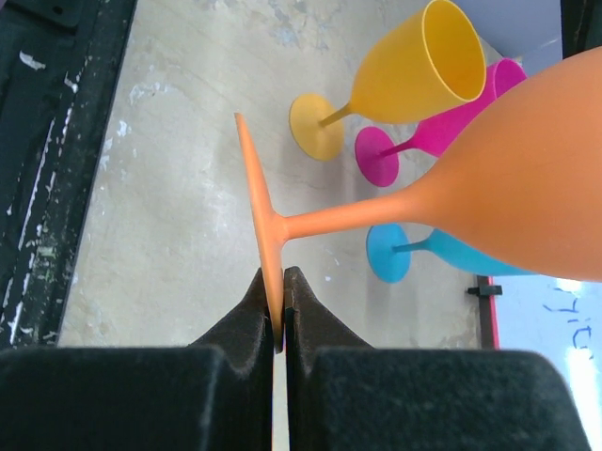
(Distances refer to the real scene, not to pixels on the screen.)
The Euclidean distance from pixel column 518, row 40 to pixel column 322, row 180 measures 24 in.
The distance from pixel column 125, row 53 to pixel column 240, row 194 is 6 in.
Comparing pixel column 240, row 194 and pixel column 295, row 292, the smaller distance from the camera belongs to pixel column 295, row 292.
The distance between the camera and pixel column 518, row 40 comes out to 31 in.
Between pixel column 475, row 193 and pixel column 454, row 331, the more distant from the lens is pixel column 454, row 331.
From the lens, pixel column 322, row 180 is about 17 in away.
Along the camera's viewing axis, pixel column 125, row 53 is 13 in out.
